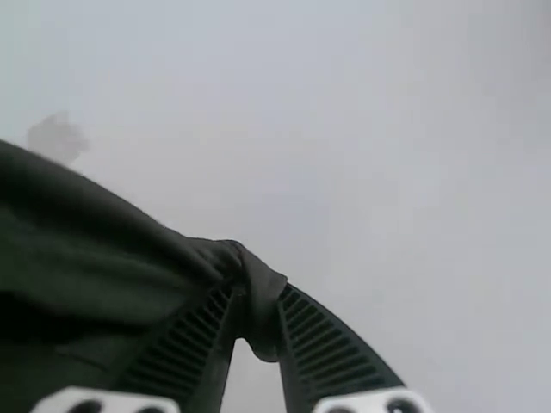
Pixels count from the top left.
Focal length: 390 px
<question>What is the distance between the camera and the spot at pixel 373,232 (centimetres)? Format: JSON</question>
<answer>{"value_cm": 45.8}</answer>
<question>Quick sanity check: the spot at pixel 145,382 more than 11 cm out from the camera? Format: JSON</question>
<answer>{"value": false}</answer>
<question>In the actual world, the spot at pixel 373,232 is how far from the spot at pixel 379,145 (centimetres)? Format: JSON</question>
<answer>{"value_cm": 10.3}</answer>
<question>How far apart are the spot at pixel 10,26 and the spot at pixel 145,382 in real space, point to point (centimetres)? Format: JSON</question>
<answer>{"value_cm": 49.9}</answer>
<question>In this picture, how far from the camera is the spot at pixel 359,167 (centimetres)? Format: JSON</question>
<answer>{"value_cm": 45.8}</answer>
